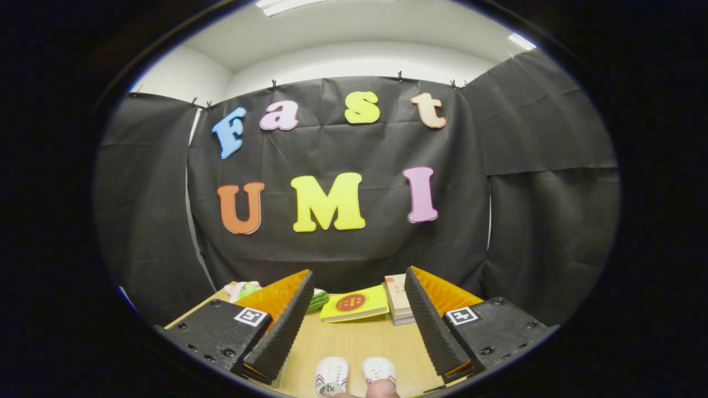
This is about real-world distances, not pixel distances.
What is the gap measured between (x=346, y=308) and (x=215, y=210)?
0.897 m

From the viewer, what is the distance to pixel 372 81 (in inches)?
32.51

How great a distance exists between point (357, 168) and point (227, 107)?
3.395 feet

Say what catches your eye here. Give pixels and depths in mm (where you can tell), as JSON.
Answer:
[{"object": "green toy", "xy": [318, 300], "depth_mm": 599}, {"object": "wooden table", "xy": [354, 343]}]

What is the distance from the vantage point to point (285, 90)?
798mm

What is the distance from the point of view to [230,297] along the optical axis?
51.9 cm

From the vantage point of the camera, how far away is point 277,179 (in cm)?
81.3

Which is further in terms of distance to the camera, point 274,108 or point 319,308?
point 274,108

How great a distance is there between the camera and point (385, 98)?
2.753 ft

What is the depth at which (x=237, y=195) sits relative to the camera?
2.607 feet

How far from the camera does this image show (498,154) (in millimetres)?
724

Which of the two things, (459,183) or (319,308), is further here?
(459,183)

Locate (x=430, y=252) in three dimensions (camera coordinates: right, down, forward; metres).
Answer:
(0.368, 0.309, 0.837)

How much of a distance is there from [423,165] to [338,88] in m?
0.694

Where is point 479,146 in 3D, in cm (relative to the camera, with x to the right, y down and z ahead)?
(71.6, -37.0, 83.4)

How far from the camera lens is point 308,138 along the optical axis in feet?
2.684

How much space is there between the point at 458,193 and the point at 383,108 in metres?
0.663
